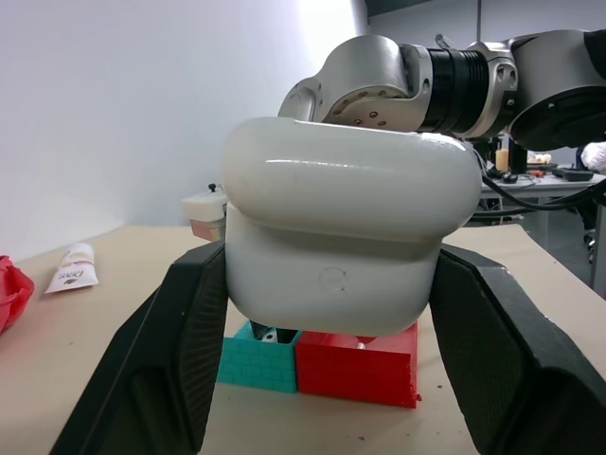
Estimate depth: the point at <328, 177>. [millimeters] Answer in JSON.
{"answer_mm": 73}

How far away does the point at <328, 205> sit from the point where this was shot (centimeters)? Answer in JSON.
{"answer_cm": 7.4}

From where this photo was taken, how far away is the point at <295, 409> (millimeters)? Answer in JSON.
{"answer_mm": 233}

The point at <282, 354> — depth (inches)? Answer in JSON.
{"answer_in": 9.6}

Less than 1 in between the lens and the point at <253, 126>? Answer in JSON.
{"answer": false}

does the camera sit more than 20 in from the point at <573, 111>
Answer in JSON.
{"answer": false}

